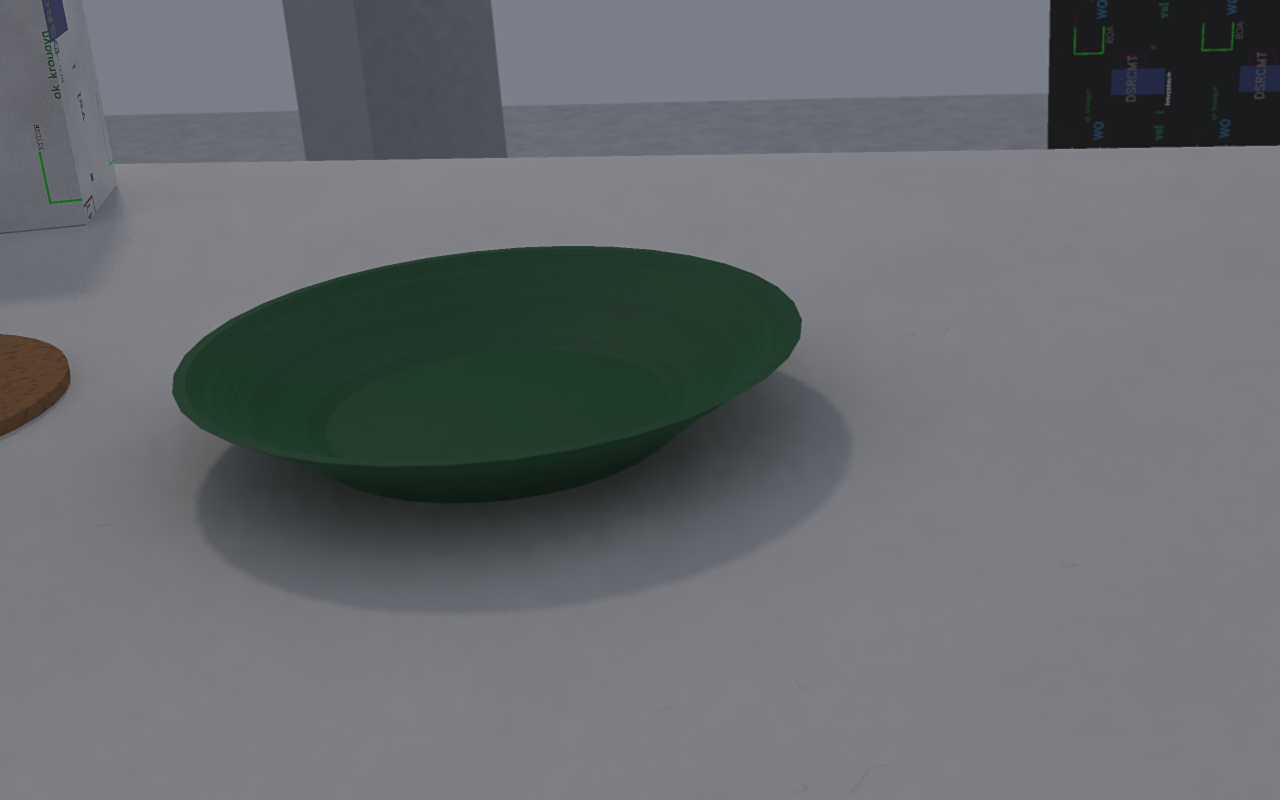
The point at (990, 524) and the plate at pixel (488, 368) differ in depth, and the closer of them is the point at (990, 524).
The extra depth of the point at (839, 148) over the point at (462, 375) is 3.842 metres.
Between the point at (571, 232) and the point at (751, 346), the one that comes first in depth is the point at (751, 346).
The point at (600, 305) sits 0.469 metres from the camera.
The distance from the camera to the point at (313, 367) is 0.445 metres.
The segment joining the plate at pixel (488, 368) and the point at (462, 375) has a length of 0.008 metres.
